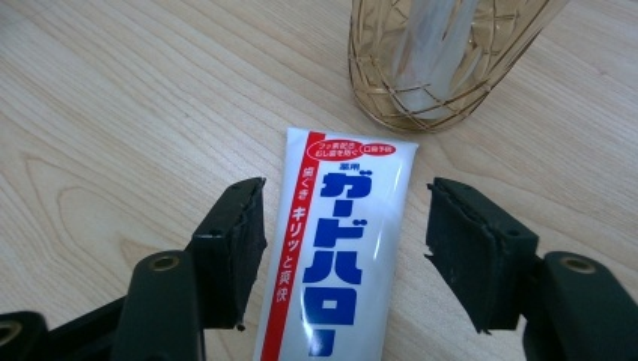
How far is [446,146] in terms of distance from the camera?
160 mm

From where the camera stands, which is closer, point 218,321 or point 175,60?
point 218,321

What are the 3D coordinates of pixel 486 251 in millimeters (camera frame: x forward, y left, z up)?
(70, -36, -15)

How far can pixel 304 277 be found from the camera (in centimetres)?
11.1

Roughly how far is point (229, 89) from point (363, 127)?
74mm

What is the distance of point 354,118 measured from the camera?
0.167 m

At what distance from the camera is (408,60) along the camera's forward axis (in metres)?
0.122

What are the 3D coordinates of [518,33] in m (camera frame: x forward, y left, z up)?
(0.112, -0.069, 0.051)

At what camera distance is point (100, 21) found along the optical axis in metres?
0.193

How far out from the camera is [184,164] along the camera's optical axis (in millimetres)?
159

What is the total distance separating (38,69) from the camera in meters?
0.181

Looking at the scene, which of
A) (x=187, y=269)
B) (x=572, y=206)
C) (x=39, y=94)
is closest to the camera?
(x=187, y=269)

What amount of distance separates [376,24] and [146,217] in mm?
128

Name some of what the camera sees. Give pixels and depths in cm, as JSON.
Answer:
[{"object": "cup", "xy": [443, 60], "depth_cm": 11.7}, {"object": "white toothpaste tube", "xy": [339, 248], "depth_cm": 11.8}]

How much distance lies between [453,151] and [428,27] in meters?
0.070

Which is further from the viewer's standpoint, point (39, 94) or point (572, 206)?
point (39, 94)

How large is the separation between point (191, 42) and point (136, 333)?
0.176 metres

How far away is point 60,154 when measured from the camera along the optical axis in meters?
0.162
